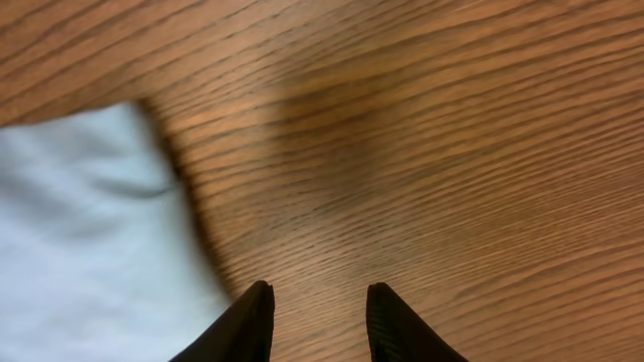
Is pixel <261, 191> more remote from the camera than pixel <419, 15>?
Yes
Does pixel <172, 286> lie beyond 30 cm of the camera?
No
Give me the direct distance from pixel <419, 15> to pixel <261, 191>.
Roughly 12.2 cm
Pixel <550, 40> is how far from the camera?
Roughly 16.3 cm
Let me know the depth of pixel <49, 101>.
Roughly 16.4 cm
